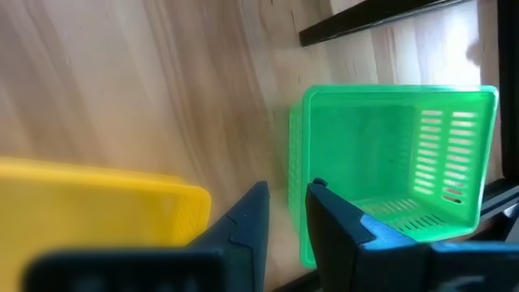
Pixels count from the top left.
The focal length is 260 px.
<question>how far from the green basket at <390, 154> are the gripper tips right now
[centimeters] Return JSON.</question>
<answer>{"estimate_cm": 16.9}</answer>
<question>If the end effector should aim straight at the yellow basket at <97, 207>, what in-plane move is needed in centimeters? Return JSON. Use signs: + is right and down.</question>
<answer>{"right_cm": -12.3, "down_cm": 4.4}</answer>
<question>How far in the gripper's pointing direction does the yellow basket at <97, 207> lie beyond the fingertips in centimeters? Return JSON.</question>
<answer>{"estimate_cm": 5.5}</answer>
